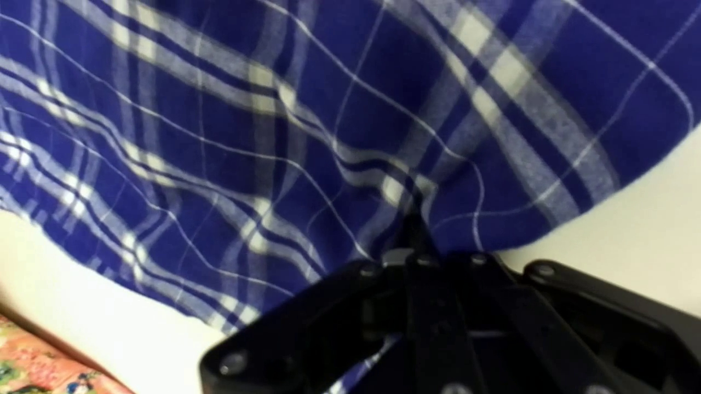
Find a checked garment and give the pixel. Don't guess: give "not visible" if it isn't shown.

[240, 131]

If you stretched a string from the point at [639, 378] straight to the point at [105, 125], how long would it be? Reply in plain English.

The segment joining the point at [639, 378] and the point at [105, 125] has a length of 0.24 m.

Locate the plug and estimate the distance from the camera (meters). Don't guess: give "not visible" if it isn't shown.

not visible

